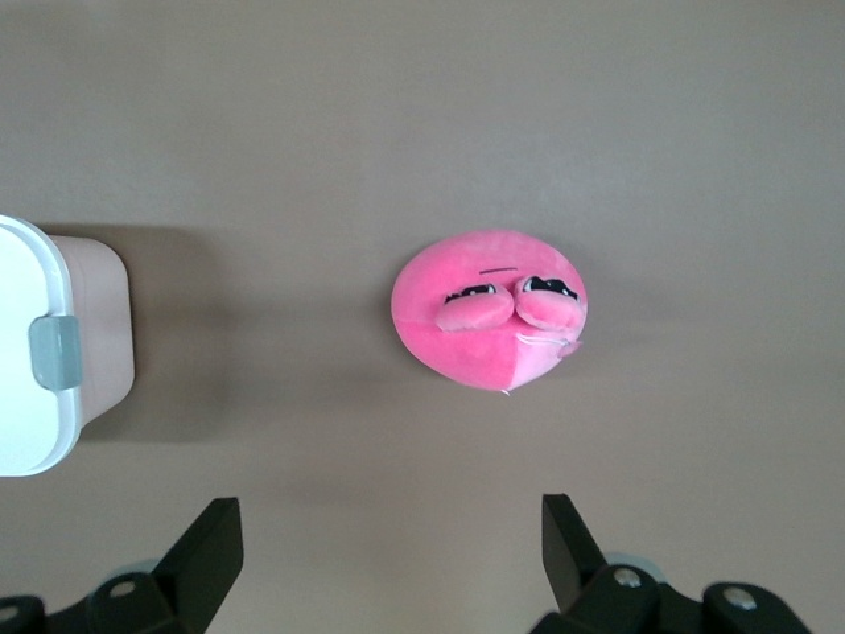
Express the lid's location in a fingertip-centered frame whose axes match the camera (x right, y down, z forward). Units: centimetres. (-32.1, -5.1, 27.2)
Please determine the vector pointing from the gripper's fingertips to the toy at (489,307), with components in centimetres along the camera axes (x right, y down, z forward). (5.9, -6.9, 22.6)
